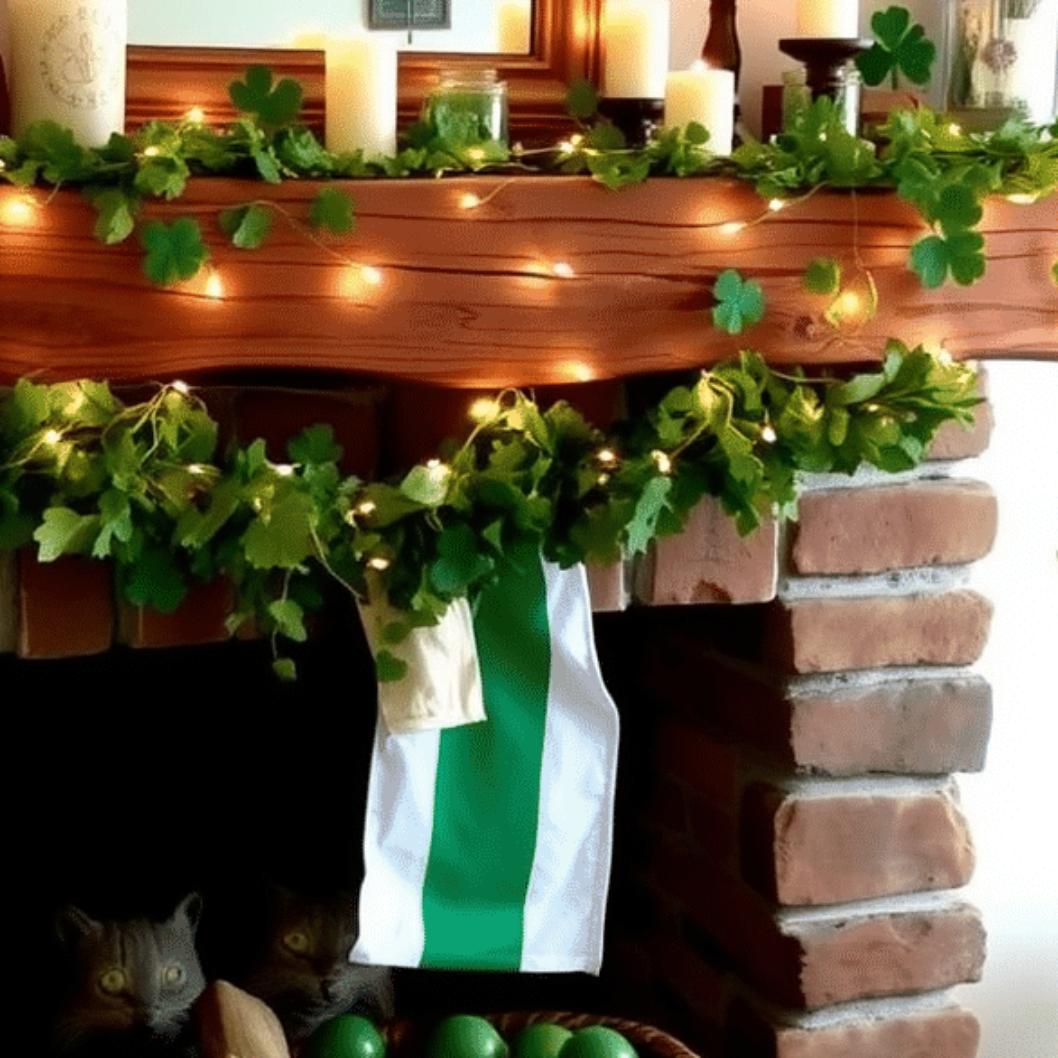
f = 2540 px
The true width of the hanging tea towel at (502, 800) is 0.20 meters.
